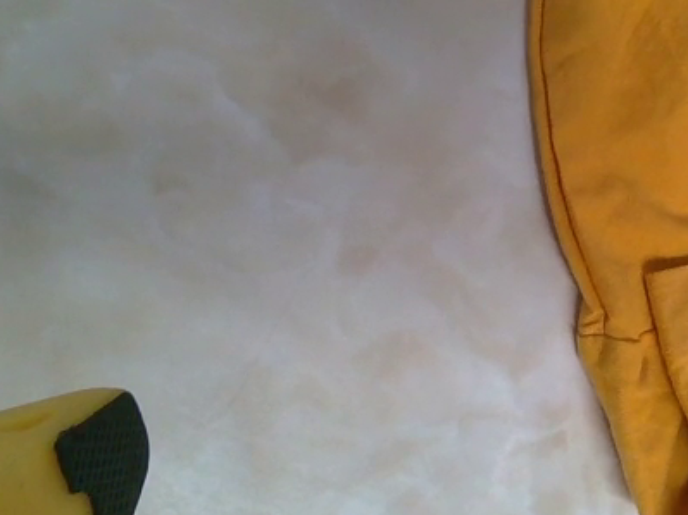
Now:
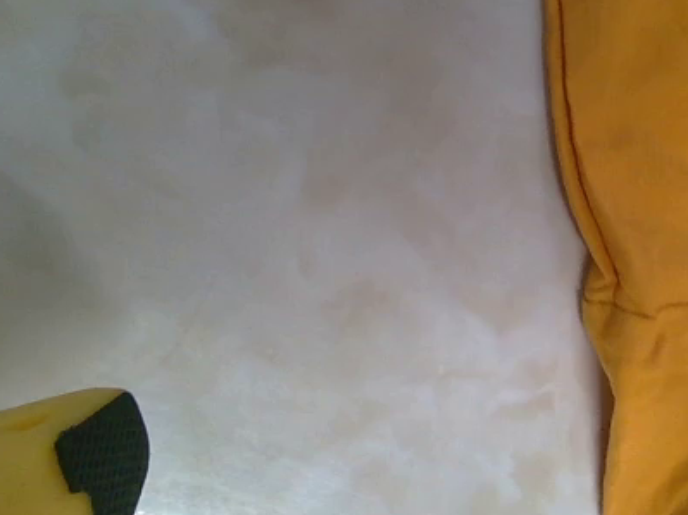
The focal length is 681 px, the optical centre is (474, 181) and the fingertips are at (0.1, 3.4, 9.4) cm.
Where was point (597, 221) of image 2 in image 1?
[587, 262]
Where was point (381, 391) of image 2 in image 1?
[411, 431]
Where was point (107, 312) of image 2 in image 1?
[186, 366]
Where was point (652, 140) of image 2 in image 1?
[631, 186]
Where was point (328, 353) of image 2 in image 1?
[365, 398]
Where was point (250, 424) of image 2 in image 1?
[301, 459]
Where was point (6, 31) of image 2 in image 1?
[112, 146]
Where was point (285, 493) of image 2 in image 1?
out of view
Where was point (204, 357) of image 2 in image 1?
[262, 401]
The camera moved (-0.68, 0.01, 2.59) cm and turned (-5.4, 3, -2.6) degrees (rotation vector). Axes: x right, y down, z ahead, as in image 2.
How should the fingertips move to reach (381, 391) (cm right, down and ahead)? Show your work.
In image 1: (411, 431)
Lens distortion: small
Without the rotation = (411, 431) rotated by (5.4, -3, 2.6) degrees = (368, 358)
Parallax in y = 358 - 391 = -33 px
Pixels from centre = 358 - 181 = 177 px
Depth = (focal length * move down - pixels from centre * move ahead) / parallax = (681 * 0.01 - 177 * 2.59) / (-33) = (6.81 - 458.43) / (-33) = -451.62 / (-33) = 13.7 cm
Right of the camera = (x - centre x) * depth / focal length = (381 - 474) * 13.7 / 681 = -1.9 cm
Down from the camera = (y - centre y) * depth / focal length = (391 - 181) * 13.7 / 681 = 4.2 cm
From the fingertips = (right, down, depth) - fingertips = (-1.9, 4.2, 13.7) - (0.1, 3.4, 9.4) = (-2.0, 0.8, 4.3) cm
Between the fingers? no
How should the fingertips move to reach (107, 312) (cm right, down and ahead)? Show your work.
In image 1: (186, 366)
Lens distortion: small
Without the rotation = (186, 366) rotated by (5.4, -3, 2.6) degrees = (143, 288)
Parallax in x = 143 - 107 = 36 px
Pixels from centre = 143 - 474 = -331 px
Depth = (focal length * move right - pixels from centre * move ahead) / parallax = (681 * (-0.68) - (-331) * 2.59) / 36 = (-463.08 - (-857.29)) / 36 = 394.21 / 36 = 11.0 cm
Right of the camera = (x - centre x) * depth / focal length = (107 - 474) * 11.0 / 681 = -5.9 cm
Down from the camera = (y - centre y) * depth / focal length = (312 - 181) * 11.0 / 681 = 2.1 cm
From the fingertips = (right, down, depth) - fingertips = (-5.9, 2.1, 11.0) - (0.1, 3.4, 9.4) = (-6.0, -1.3, 1.6) cm
Between the fingers? no
